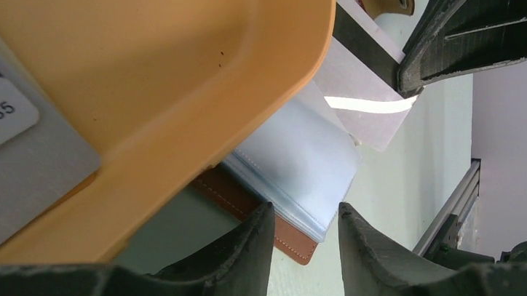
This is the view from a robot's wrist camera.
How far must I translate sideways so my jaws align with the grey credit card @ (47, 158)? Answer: left by 2.7 in
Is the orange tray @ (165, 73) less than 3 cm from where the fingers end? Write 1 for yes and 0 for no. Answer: 0
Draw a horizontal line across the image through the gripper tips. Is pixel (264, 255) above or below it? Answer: below
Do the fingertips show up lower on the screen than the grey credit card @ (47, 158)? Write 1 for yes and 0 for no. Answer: 1
